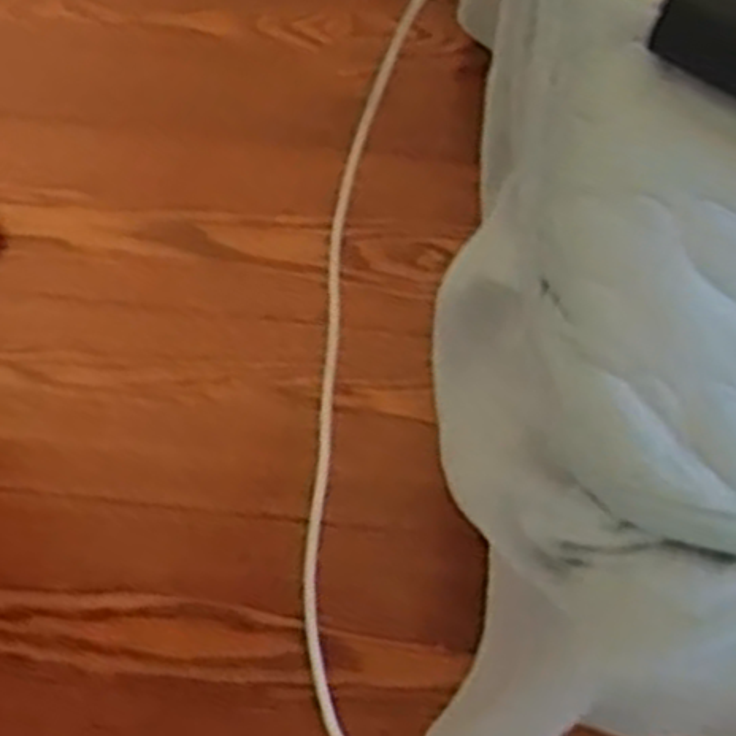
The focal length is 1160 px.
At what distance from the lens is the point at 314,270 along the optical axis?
2.844ft

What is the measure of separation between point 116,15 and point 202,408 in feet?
1.12

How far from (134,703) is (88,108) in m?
0.45

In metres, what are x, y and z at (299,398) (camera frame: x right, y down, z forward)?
(-0.049, 0.021, 0.845)

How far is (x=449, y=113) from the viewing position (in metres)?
0.92

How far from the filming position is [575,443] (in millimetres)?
372

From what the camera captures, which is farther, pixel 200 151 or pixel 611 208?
pixel 200 151

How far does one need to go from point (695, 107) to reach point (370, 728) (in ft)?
1.67

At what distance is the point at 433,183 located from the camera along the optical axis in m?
0.90

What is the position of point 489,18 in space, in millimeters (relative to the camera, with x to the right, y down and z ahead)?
(93, -269, 870)

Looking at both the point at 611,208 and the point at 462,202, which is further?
the point at 462,202

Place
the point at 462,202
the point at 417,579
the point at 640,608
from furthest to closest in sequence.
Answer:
the point at 462,202
the point at 417,579
the point at 640,608

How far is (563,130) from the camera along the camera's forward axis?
1.386 feet

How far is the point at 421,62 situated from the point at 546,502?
614mm

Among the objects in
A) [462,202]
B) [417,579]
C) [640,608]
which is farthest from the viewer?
[462,202]

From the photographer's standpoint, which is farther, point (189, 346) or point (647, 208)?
point (189, 346)

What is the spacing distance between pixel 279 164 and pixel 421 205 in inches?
4.49

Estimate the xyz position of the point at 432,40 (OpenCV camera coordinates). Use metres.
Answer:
(0.052, -0.266, 0.921)

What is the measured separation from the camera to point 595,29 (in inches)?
16.71

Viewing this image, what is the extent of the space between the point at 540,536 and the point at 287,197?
0.54m

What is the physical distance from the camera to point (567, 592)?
0.38m

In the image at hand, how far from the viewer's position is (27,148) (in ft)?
3.02

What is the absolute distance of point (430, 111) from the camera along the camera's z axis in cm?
91.8
